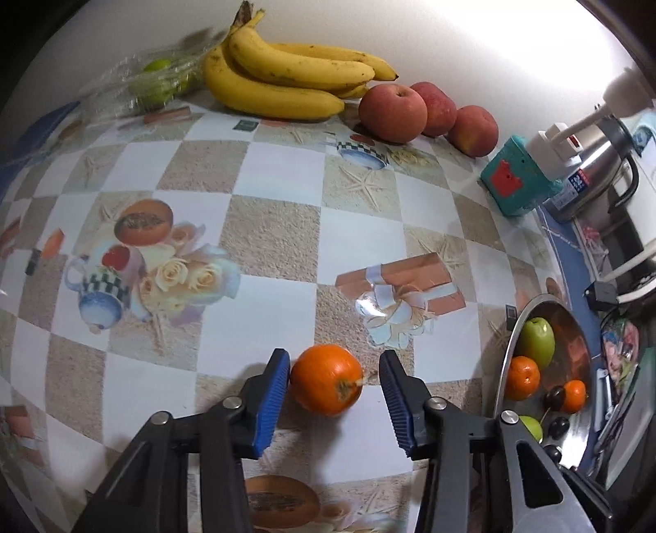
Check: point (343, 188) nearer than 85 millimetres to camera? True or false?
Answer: false
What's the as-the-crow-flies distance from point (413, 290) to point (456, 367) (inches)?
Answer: 2.6 inches
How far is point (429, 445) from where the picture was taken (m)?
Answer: 0.063 metres
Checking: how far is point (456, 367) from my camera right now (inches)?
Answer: 6.4 inches
